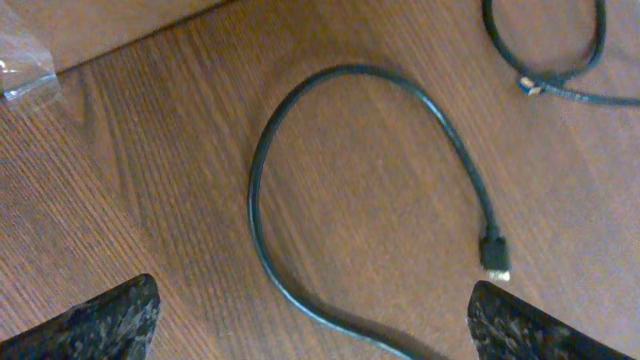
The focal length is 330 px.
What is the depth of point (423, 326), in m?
0.195
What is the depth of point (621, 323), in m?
0.246
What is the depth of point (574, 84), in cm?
25.3
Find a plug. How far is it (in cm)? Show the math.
Position in the image: (494, 250)
Opposite edges: (481, 259), (508, 259)
Apparent size = 508 − 481 = 27 px
Actual size ≈ 1.8 cm
Depth = focal length × actual size / apparent size = 330 × 1.8 / 27 = 22.0 cm
